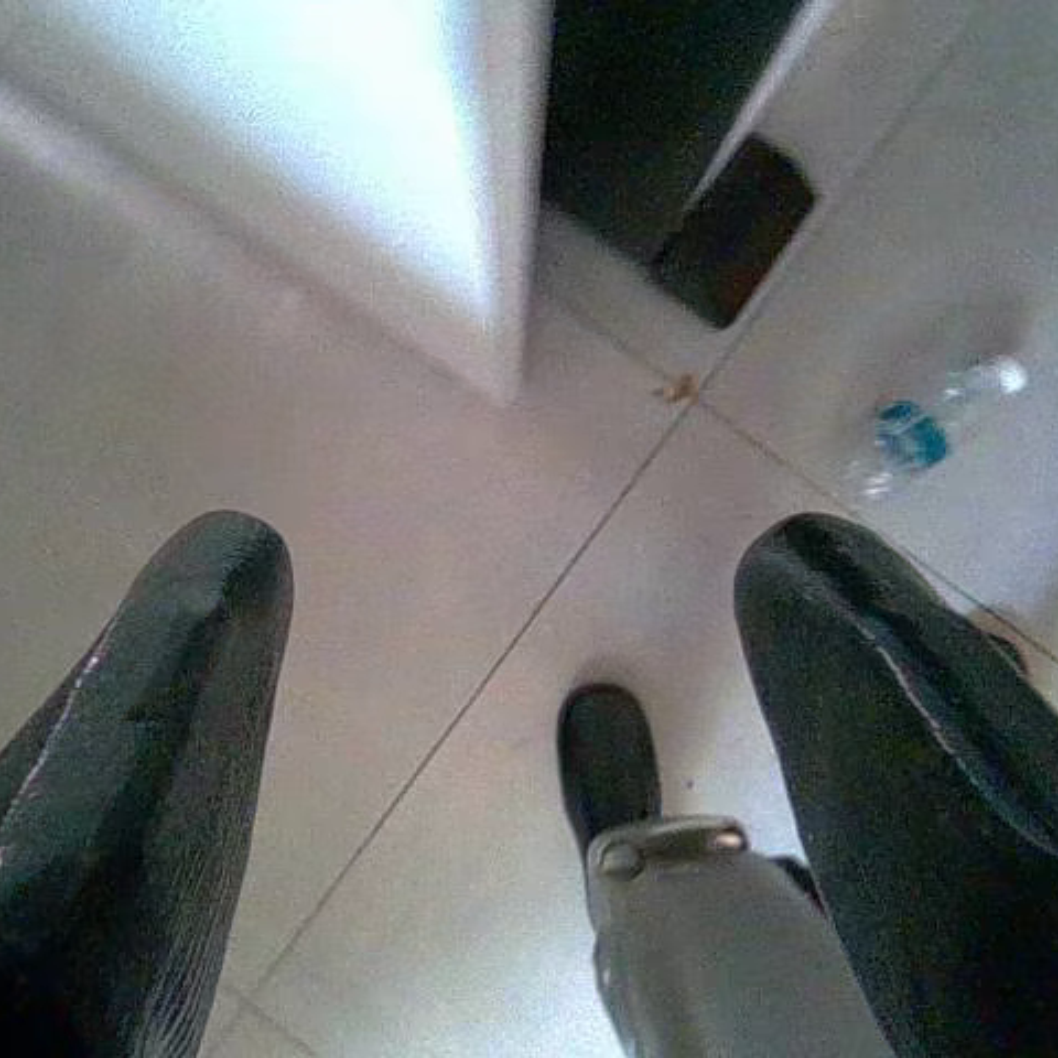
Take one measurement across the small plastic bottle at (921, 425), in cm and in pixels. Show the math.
Real span ≈ 14.0 cm
Opposite edges: (847, 475), (1018, 362)
Span in pixels = √((1018 − 847)² + (475 − 362)²) = 205 px
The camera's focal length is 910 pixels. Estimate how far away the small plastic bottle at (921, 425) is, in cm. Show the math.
Distance = focal length × real span ÷ span in pixels = 910 × 14.0 ÷ 205 = 62.1 cm
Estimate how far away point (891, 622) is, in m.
0.076
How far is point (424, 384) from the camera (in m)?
0.664
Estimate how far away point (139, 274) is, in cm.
68.7
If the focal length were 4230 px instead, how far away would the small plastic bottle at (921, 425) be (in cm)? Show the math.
Distance = focal length × real span ÷ span in pixels = 4230 × 14.0 ÷ 205 = 288.9 cm
